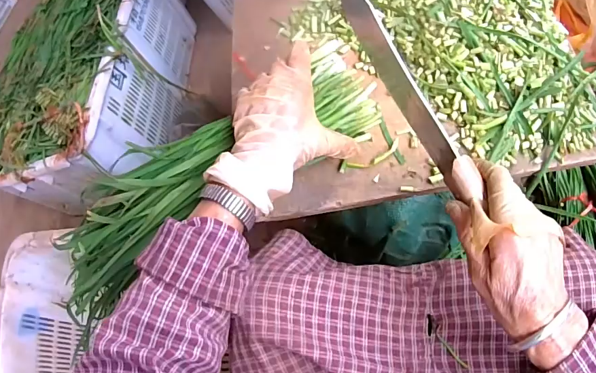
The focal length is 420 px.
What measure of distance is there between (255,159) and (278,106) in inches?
2.14

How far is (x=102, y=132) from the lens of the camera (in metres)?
0.752

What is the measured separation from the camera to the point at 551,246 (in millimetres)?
249

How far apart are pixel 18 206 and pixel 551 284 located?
152.1cm

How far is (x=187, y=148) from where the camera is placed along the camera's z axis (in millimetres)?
421

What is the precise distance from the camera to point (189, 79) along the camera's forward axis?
114.0cm

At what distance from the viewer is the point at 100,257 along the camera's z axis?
434mm

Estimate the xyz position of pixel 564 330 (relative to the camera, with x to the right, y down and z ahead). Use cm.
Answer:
(18.3, 9.8, 23.3)

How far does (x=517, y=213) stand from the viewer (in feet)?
0.839

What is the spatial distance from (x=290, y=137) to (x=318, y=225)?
1.652 feet

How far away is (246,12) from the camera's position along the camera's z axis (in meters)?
0.586

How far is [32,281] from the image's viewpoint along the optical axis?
2.263 ft

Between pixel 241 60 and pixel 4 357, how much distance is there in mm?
669

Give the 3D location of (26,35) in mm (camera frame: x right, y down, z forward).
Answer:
(-750, -422, 924)

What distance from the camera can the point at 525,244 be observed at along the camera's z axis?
0.812ft

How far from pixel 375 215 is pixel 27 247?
62.0cm

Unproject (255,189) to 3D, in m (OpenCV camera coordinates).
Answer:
(-0.033, 0.003, 0.325)
